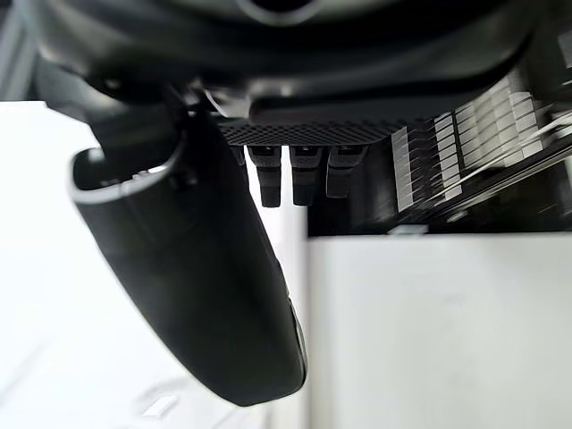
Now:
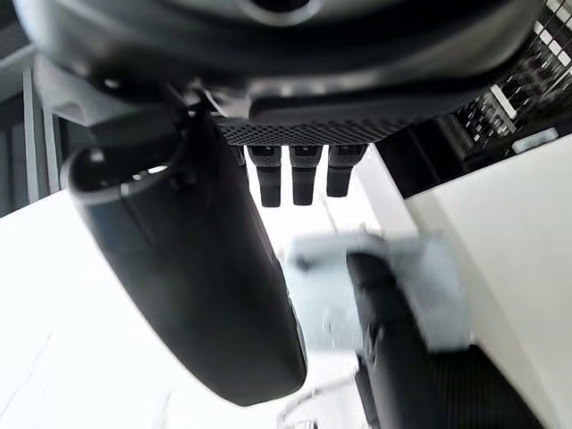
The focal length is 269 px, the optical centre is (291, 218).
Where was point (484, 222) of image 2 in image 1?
[342, 285]
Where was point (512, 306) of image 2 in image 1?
[335, 353]
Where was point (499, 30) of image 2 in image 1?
on the gripper
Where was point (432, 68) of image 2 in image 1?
on the gripper
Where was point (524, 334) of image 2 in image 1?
[334, 377]
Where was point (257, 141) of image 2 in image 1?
on the gripper
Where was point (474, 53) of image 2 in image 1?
on the gripper
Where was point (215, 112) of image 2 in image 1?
on the gripper
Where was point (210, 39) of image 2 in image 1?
on the gripper
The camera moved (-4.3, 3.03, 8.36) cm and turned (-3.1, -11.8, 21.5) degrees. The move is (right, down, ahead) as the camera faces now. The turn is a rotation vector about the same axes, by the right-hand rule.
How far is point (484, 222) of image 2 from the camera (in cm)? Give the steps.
Match in image 1: (342, 285)
Lens distortion: small
Corrected for the turn = (342, 285) rotated by (3.1, 11.8, -21.5) degrees = (421, 239)
Shift in x = 421 − 484 = -63 px
Pixels from centre = 421 − 291 = 130 px
Depth = (focal length × move right − pixels from centre × move ahead) / shift = (269 × (-4.3) − 130 × 8.36) / (-63) = (-1156.7 − 1086.8) / (-63) = -2243.5 / (-63) = 35.6 cm
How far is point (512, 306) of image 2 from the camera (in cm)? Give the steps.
Match in image 1: (335, 353)
Lens distortion: small
Corrected for the turn = (335, 353) rotated by (3.1, 11.8, -21.5) degrees = (439, 308)
Shift in x = 439 − 512 = -73 px
Pixels from centre = 439 − 291 = 148 px
Depth = (focal length × move right − pixels from centre × move ahead) / shift = (269 × (-4.3) − 148 × 8.36) / (-73) = (-1156.7 − 1237.28) / (-73) = -2393.98 / (-73) = 32.8 cm
